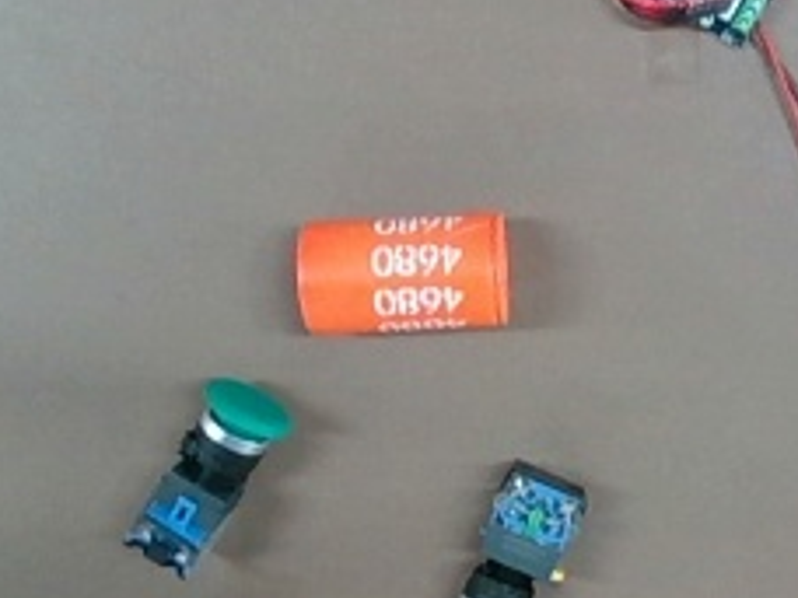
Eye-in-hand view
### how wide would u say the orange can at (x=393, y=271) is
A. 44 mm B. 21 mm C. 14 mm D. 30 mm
A. 44 mm

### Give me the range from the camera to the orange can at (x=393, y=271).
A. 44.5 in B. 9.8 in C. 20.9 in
C. 20.9 in

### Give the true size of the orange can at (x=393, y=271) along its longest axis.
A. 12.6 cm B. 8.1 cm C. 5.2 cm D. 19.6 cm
B. 8.1 cm

